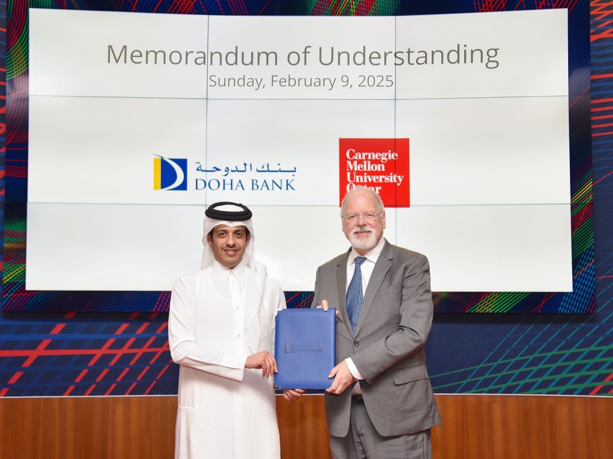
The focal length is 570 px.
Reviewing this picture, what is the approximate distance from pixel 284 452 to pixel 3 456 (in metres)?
1.85

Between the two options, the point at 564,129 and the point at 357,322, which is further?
the point at 564,129

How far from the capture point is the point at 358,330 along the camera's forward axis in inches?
97.1

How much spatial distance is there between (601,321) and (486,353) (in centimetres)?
79

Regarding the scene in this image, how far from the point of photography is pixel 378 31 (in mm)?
3844

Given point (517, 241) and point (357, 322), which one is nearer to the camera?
point (357, 322)

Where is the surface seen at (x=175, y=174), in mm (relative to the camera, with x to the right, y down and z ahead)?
(-871, -369, 3777)

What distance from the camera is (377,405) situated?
2398 millimetres

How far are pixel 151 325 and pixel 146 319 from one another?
5 centimetres

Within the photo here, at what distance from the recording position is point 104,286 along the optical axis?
3723 millimetres

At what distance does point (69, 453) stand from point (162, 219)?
165 centimetres

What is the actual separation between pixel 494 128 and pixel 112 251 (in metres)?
2.65

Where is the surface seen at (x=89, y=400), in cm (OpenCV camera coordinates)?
(-144, 113, 375)

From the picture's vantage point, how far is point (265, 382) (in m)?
2.70

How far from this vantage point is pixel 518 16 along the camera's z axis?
381cm

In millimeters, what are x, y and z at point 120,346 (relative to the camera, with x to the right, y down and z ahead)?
(-1246, 786, 3798)

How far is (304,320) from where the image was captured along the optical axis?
2.46m

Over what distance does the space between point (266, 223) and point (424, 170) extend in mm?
1107

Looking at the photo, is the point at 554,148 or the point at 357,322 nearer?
the point at 357,322

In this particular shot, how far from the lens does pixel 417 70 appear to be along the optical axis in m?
3.83

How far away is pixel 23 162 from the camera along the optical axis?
3734 millimetres
